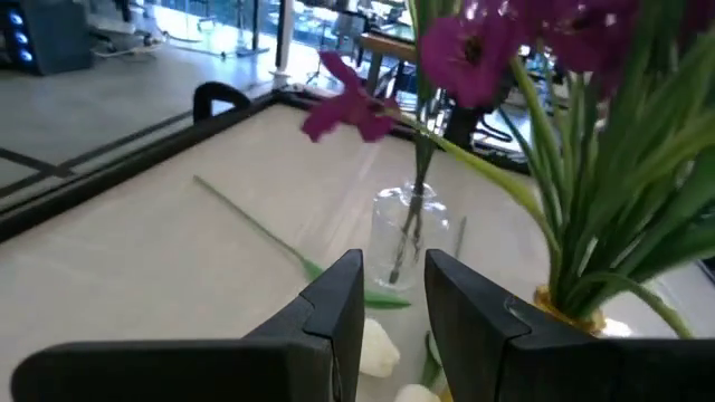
depth at pixel [130, 94] - 263 centimeters
3D distance between pixel [223, 269] and pixel [521, 171] - 56 centimeters
viewer distance to pixel [564, 209] - 15 centimeters
depth to pixel [131, 78] - 288 centimeters
